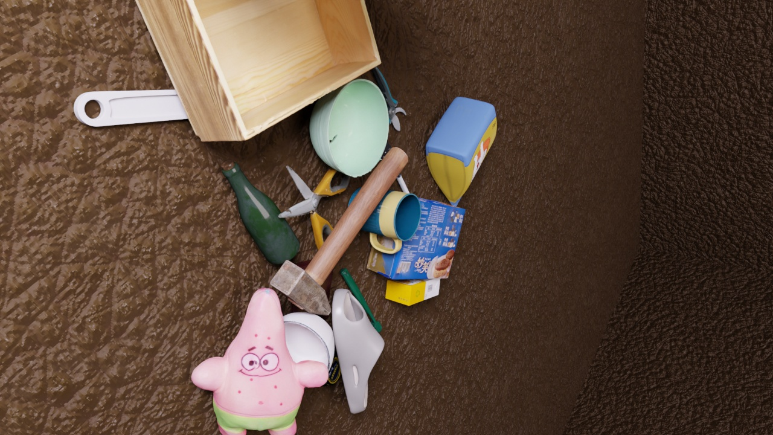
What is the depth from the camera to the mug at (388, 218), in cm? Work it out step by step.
Edges: (413, 193), (375, 249)
Real size across the view ≈ 11.9 cm
Size in pixels = √((413 - 375)² + (249 - 193)²) = 68 px
Focal length ≈ 550 px
Depth = focal length · real size / size in pixels = 550 · 11.9 / 68 = 96.2 cm
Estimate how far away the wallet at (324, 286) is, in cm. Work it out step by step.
Edges: (309, 259), (303, 311)
Real size across the view ≈ 8.8 cm
Size in pixels = √((309 - 303)² + (311 - 259)²) = 52 px
Depth = focal length · real size / size in pixels = 550 · 8.8 / 52 = 93.1 cm
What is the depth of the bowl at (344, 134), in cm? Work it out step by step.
Edges: (356, 79), (356, 177)
Real size across the view ≈ 15.5 cm
Size in pixels = 177 - 79 = 98 px
Depth = focal length · real size / size in pixels = 550 · 15.5 / 98 = 87.0 cm
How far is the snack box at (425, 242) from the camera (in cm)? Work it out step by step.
Edges: (424, 198), (404, 279)
Real size across the view ≈ 16.8 cm
Size in pixels = √((424 - 404)² + (279 - 198)²) = 83 px
Depth = focal length · real size / size in pixels = 550 · 16.8 / 83 = 111.3 cm
